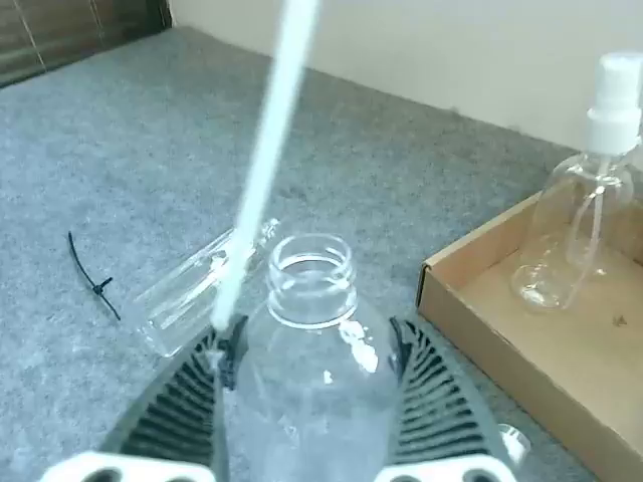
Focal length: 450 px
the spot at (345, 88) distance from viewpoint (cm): 51.1
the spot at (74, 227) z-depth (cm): 35.3
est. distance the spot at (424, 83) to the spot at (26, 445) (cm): 44.4
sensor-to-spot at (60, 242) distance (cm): 34.2
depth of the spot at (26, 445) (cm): 23.0
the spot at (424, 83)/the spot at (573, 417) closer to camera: spot at (573, 417)
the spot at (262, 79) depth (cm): 53.8
